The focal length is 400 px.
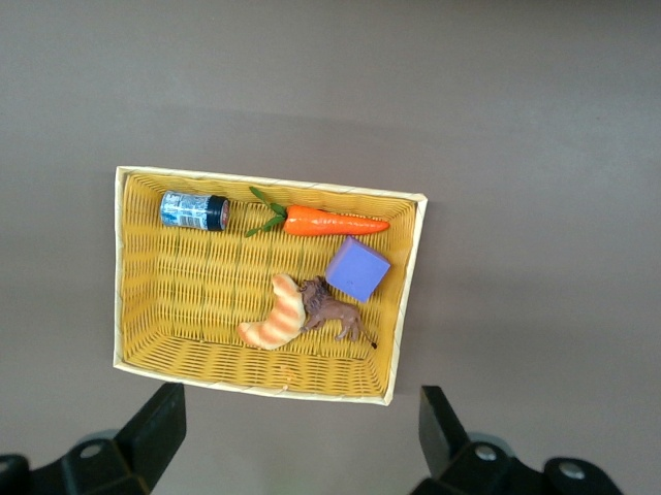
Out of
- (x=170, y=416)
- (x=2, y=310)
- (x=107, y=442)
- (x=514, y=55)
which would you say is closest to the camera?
(x=107, y=442)

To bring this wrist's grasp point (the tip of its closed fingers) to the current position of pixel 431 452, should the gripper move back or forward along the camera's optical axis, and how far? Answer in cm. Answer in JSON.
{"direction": "back", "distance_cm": 3.4}

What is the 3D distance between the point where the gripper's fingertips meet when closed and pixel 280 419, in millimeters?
505

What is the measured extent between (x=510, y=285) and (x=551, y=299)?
65 millimetres

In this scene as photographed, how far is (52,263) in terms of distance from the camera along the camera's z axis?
584 mm

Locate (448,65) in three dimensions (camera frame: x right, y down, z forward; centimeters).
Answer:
(15.5, -24.6, 53.1)

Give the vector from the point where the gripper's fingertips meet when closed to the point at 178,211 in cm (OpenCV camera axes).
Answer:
(-18.8, -10.8, 34.9)

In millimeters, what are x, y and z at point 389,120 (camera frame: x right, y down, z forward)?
(77, -176, 544)

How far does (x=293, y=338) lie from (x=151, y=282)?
223mm

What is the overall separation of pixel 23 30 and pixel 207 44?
0.246 metres

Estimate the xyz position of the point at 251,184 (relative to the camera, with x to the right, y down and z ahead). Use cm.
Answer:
(-10.1, -8.1, 49.6)

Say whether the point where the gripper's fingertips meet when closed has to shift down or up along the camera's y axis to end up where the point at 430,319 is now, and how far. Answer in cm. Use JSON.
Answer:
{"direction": "down", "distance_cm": 4.4}

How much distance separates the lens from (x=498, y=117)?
54.1 centimetres

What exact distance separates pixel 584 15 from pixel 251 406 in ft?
2.366

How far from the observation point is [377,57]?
0.531 meters

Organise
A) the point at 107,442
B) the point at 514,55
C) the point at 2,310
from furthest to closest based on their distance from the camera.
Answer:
the point at 2,310 > the point at 514,55 > the point at 107,442

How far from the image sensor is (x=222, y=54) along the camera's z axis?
53.3cm

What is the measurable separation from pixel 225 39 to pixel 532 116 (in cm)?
42.7

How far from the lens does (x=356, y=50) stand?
0.530m

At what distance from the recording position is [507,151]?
549mm

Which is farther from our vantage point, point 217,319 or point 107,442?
point 217,319

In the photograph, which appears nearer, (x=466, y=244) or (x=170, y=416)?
(x=170, y=416)

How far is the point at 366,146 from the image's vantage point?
21.66 inches

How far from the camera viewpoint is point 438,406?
0.129 meters

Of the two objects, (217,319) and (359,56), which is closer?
(359,56)

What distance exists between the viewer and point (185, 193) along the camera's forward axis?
1.730ft

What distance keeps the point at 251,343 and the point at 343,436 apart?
212 millimetres
